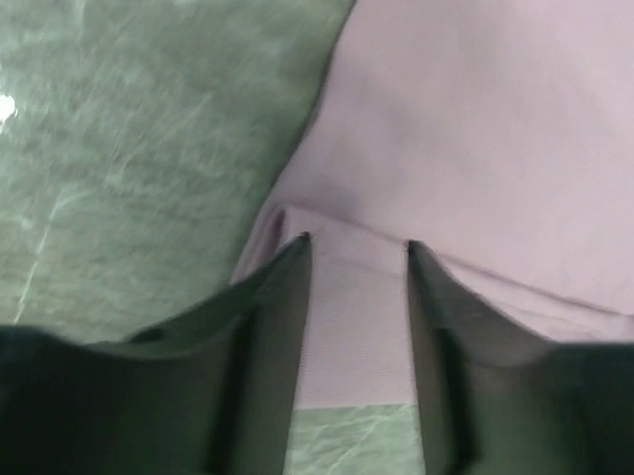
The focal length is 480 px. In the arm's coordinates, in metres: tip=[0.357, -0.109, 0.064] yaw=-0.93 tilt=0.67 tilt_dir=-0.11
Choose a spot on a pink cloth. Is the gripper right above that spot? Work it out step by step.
Pink cloth: at (547, 105)
Going straight down, the gripper lands at: (299, 188)
Error right in the image ≈ 0.126 m
Error up in the image ≈ 0.022 m
Image right, in the arm's axes = (cos(yaw), sin(yaw)) = (cos(-0.93), sin(-0.93)) = (0.598, -0.802)
Image up, in the arm's axes = (-sin(yaw), cos(yaw)) = (0.802, 0.598)
Move = error right · image right + error up · image up = 0.126 · (0.598, -0.802) + 0.022 · (0.802, 0.598) = (0.093, -0.088) m
Target = tip + move = (0.357, -0.109) + (0.093, -0.088) = (0.450, -0.197) m
Distance to move = √(0.093² + (-0.088)²) = 0.128 m
Lined up (within 0.02 m)? 0.128 ≥ 0.02, so no
